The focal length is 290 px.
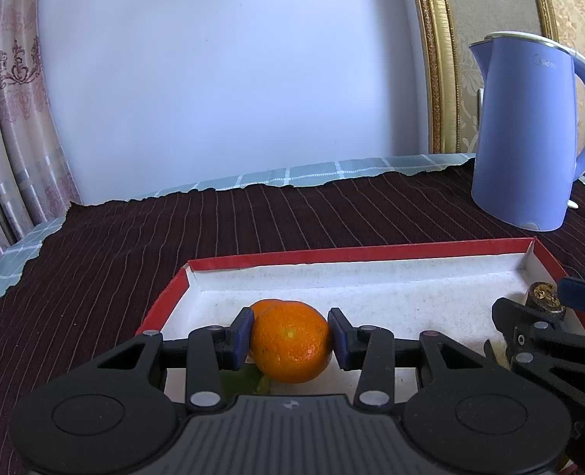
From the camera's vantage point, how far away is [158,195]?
529mm

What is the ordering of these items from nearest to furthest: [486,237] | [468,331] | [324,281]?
[468,331], [324,281], [486,237]

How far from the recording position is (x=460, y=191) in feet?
1.19

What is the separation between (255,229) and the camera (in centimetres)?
34.5

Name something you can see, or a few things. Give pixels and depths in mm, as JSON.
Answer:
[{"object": "blue kettle", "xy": [524, 135], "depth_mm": 230}, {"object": "green leaf", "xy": [243, 382], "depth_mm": 139}, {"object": "dark striped cloth", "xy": [255, 220], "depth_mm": 364}, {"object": "shallow tray", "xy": [332, 255], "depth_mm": 226}, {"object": "orange", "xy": [291, 341], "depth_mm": 120}]

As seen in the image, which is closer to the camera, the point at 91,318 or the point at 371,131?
the point at 91,318

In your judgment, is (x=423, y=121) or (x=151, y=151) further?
(x=151, y=151)

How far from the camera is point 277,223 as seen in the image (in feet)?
1.15

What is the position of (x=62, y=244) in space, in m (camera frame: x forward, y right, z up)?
(0.410, -0.427, -0.010)

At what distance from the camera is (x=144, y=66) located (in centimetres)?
65.9

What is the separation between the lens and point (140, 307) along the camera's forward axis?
0.821 ft

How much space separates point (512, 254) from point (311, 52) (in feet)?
2.12

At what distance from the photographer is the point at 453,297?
201 mm

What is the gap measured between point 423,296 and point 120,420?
216 millimetres

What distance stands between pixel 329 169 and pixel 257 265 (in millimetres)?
315

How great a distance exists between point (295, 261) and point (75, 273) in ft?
1.07

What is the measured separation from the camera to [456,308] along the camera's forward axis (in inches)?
7.53

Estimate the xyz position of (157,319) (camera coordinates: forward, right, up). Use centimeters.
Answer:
(19.2, -10.1, -6.1)
